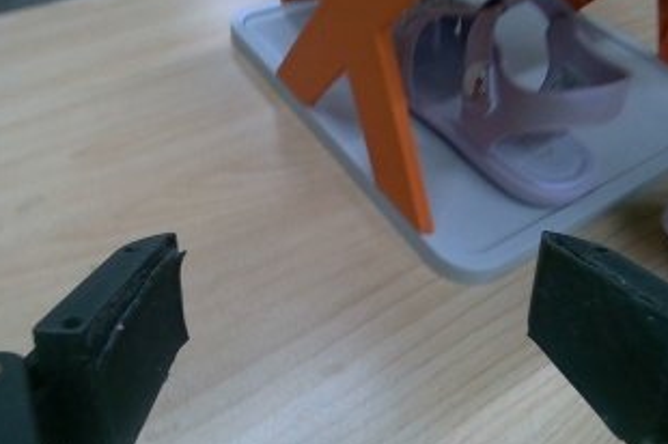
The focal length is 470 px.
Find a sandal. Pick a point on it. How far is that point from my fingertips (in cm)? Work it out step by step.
Where the fingertips would meet: at (346, 264), depth ≈ 11.4 cm
Sandal: at (505, 121), depth ≈ 22.0 cm
Ahead = object depth − fingertip depth = 22.0 − 11.4 = 10.6 cm
Right of the fingertips ≈ 8.4 cm
Down from the fingertips ≈ -6.0 cm
Total distance = √(ahead² + right² + down²) = √(10.6² + 8.4² + (-6.0)²) = 14.8 cm
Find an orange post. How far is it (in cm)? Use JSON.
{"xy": [341, 46], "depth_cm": 21.2}
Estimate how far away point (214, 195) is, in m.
0.246
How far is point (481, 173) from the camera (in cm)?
24.8
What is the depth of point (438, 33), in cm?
26.6
